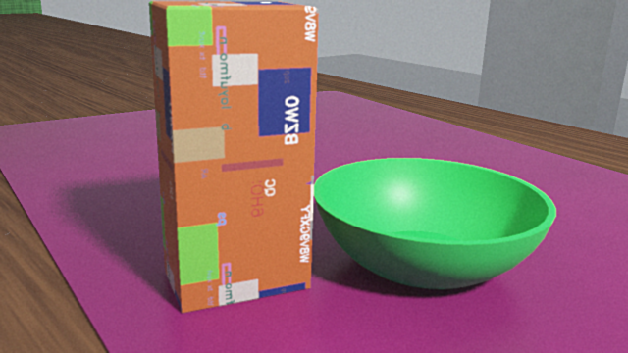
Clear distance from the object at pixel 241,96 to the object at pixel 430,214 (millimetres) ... 7 millimetres
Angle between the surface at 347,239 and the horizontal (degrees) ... 65 degrees
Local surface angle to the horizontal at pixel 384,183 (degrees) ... 64 degrees
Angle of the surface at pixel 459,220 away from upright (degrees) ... 45 degrees
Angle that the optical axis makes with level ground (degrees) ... 19 degrees
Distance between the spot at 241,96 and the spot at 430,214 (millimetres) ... 138 millimetres
